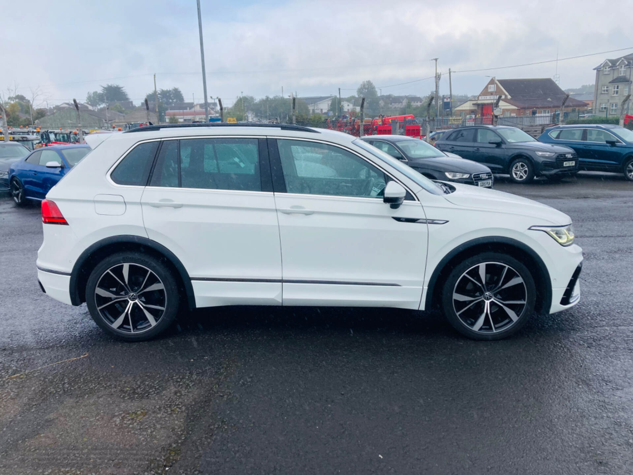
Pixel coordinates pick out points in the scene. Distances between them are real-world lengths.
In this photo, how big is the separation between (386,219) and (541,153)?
12321mm

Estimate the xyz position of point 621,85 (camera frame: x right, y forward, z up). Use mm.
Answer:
(40161, 69125, 19961)

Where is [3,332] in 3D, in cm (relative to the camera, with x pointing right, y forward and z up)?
(-284, 476, -86)

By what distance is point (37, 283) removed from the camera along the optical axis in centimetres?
627

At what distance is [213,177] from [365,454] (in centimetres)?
252

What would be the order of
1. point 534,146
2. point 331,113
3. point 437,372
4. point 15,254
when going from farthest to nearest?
point 331,113
point 534,146
point 15,254
point 437,372

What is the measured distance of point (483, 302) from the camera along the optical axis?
169 inches

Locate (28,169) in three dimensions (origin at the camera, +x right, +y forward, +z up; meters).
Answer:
(-7.19, 13.11, 1.69)

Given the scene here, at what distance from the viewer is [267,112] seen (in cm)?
4681

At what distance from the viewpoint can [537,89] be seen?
78.2 metres

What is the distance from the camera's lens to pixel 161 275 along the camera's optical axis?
4348 mm

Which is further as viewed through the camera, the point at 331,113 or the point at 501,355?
the point at 331,113

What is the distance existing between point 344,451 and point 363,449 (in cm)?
11

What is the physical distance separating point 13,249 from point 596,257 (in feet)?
28.0

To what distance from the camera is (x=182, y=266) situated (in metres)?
4.32

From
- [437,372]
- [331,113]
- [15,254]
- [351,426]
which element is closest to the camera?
[351,426]

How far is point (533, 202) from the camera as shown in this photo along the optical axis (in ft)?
15.8

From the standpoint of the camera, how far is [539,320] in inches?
191

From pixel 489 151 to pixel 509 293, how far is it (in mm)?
12264

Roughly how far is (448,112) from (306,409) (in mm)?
56895

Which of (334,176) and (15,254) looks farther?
(15,254)

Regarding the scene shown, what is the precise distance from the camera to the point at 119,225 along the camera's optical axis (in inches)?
169

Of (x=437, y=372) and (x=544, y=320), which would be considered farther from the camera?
(x=544, y=320)
